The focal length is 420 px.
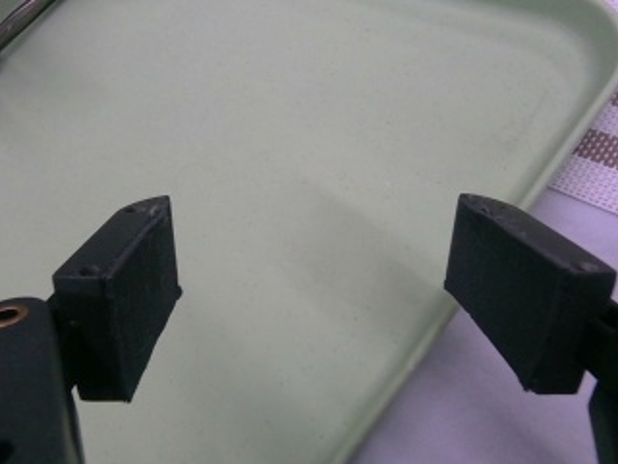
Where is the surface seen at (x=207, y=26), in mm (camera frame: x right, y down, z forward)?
(-55, -112, 224)

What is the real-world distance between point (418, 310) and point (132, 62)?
0.673 feet

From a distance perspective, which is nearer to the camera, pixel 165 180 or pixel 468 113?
pixel 468 113

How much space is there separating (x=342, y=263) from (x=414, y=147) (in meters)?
0.052

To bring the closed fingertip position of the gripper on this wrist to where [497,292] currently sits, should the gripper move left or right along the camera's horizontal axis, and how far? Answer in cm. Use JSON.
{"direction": "right", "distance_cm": 3.8}

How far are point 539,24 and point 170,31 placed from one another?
0.182 m

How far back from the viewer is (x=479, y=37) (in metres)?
0.170

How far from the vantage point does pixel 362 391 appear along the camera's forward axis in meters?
0.130

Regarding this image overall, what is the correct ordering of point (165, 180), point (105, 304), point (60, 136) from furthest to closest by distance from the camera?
1. point (60, 136)
2. point (165, 180)
3. point (105, 304)

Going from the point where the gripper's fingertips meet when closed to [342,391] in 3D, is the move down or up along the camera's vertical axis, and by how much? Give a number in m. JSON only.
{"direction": "down", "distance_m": 0.041}

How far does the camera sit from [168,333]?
6.15 inches

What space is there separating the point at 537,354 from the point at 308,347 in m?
0.076

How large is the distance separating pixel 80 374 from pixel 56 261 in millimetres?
139

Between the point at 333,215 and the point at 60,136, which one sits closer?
the point at 333,215

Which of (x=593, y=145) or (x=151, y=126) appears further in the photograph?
(x=151, y=126)

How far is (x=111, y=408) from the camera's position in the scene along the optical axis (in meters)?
0.150

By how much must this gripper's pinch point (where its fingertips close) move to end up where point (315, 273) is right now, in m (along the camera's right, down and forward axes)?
(0.001, 0.006, 0.037)

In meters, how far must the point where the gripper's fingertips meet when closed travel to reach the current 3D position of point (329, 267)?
0.037

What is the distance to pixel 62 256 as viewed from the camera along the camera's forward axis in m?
0.188

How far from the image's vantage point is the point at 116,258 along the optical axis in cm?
7.3

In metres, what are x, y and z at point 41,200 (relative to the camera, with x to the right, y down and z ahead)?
(-0.139, -0.017, 0.208)

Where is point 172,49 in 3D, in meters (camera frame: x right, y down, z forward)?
(-0.075, -0.100, 0.225)

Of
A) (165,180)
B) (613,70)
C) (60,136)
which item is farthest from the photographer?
(60,136)

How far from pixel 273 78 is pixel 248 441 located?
0.497 feet

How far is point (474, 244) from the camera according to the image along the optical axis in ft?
0.317

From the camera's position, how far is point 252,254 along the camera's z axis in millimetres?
160

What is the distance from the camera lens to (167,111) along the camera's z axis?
0.206m
